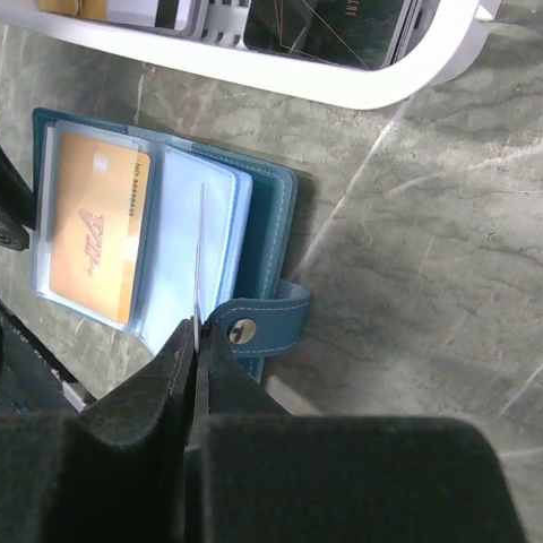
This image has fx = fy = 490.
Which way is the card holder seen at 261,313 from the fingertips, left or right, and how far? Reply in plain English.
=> Lining my fingers up with the card holder seen at 261,313 takes a sideways move of 19 mm to the right.
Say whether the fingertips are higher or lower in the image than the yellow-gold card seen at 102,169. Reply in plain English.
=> The fingertips are lower in the image.
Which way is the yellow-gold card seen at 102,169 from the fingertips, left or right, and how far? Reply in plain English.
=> Lining my fingers up with the yellow-gold card seen at 102,169 takes a sideways move of 50 mm to the left.
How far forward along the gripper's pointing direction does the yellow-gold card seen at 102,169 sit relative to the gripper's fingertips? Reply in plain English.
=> Looking down the gripper's axis, the fingertips are behind the yellow-gold card seen at 102,169 by 104 mm.
